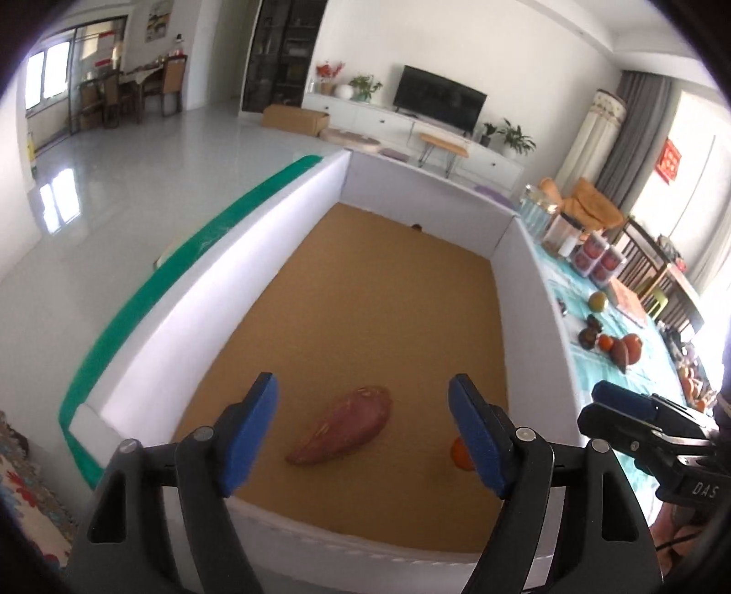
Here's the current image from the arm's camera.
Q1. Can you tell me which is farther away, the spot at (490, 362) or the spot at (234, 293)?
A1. the spot at (490, 362)

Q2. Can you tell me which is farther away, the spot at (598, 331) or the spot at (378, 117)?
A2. the spot at (378, 117)

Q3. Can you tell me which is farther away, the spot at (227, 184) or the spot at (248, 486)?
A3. the spot at (227, 184)

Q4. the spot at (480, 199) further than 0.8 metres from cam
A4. No.

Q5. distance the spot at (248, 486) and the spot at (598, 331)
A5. 0.591 metres

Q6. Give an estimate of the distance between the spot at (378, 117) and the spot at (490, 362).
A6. Roughly 2.759 metres in a straight line.

